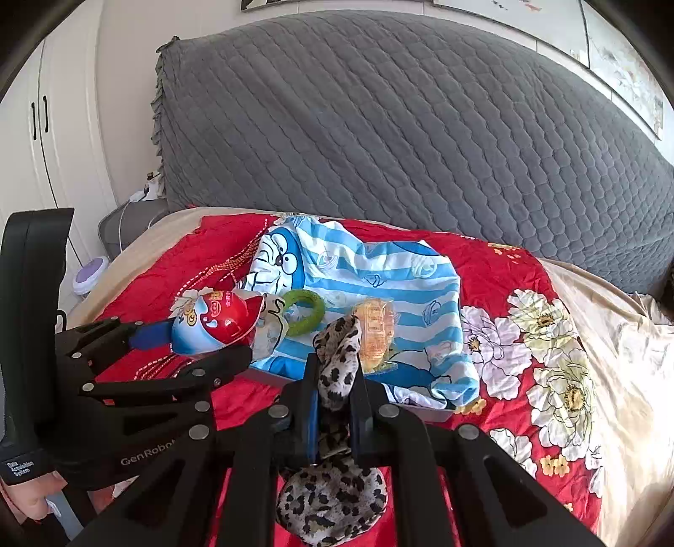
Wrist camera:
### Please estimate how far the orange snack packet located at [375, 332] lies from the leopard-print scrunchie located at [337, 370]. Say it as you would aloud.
Eighteen centimetres

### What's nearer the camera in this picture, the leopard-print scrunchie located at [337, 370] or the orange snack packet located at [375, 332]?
The leopard-print scrunchie

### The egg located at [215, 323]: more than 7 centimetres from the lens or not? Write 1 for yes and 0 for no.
1

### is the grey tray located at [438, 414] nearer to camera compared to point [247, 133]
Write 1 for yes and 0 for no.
1

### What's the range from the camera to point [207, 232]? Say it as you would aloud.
Fifty-one centimetres

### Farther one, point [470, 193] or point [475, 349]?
Point [470, 193]

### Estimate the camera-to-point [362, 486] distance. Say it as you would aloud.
Seven centimetres

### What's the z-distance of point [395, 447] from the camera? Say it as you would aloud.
Six centimetres

